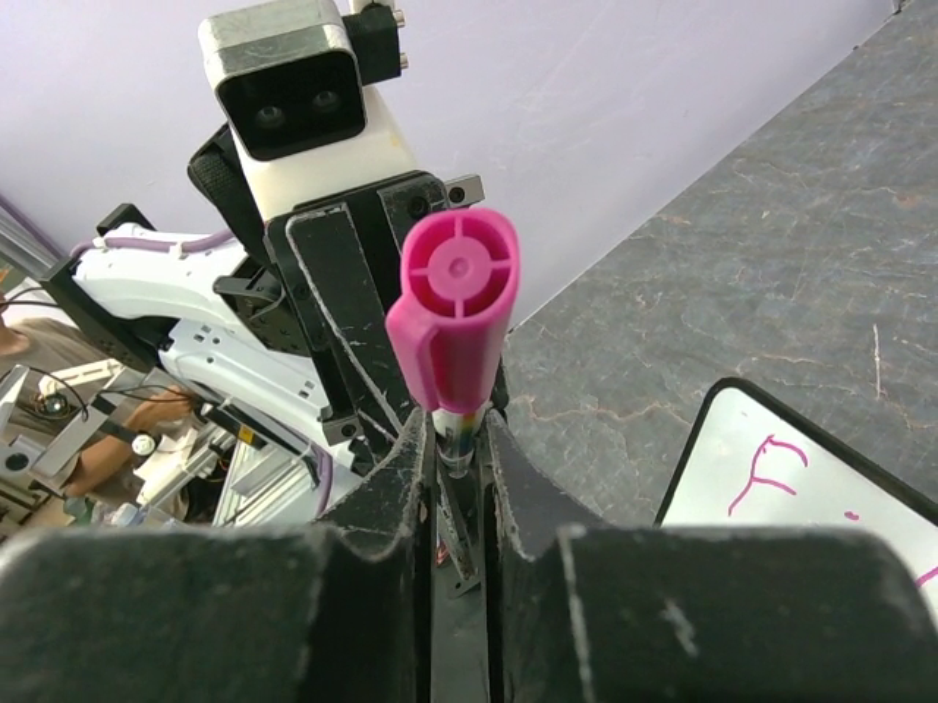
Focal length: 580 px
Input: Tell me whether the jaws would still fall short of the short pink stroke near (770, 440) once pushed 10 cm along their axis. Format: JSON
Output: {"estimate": false}
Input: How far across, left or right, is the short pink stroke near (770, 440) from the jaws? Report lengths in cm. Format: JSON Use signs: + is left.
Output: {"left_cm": -15.0}
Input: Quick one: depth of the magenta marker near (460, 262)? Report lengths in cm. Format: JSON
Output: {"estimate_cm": 7.9}
